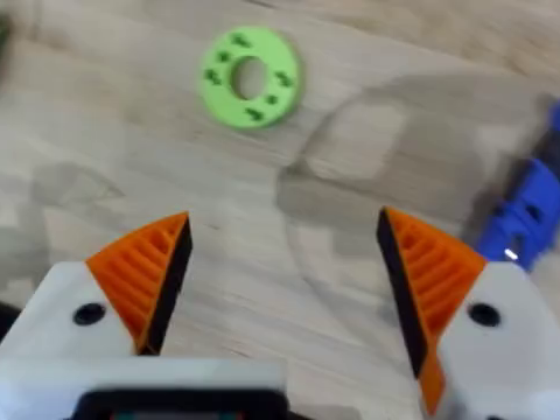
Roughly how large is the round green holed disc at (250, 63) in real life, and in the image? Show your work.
Real size ≈ 8.5 cm
Endpoints: (250, 27), (250, 127)
Size in pixels = 127 - 27 = 100 px
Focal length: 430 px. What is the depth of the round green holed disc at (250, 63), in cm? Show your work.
Depth = focal length × real size / size in pixels = 430 × 8.5 / 100 = 36.5 cm
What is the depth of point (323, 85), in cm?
38.1
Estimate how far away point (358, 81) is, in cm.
37.5
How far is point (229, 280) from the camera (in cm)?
43.6
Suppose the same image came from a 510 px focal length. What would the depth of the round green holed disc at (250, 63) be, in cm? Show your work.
Depth = focal length × real size / size in pixels = 510 × 8.5 / 100 = 43.4 cm
